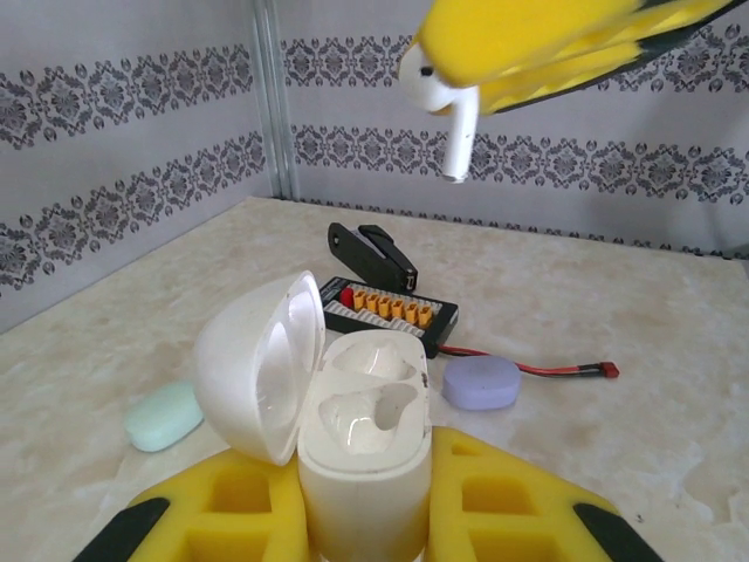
What would you say the width of the lid at (259, 351) is? Report lengths in cm.
Answer: 2.1 cm
Let me know the depth of the white stemmed earbud at (427, 93).
A. 10.4 cm B. 4.8 cm
Answer: A. 10.4 cm
From this vantage point, how far off is the charging case at (349, 406)?
A. 49.6 cm B. 7.7 cm C. 14.4 cm D. 26.7 cm
Answer: B. 7.7 cm
Estimate, in the real 3D scene, the distance from the lid at (259, 351) to the charging case at (349, 406). Report lengths in cm.
Answer: 2.1 cm
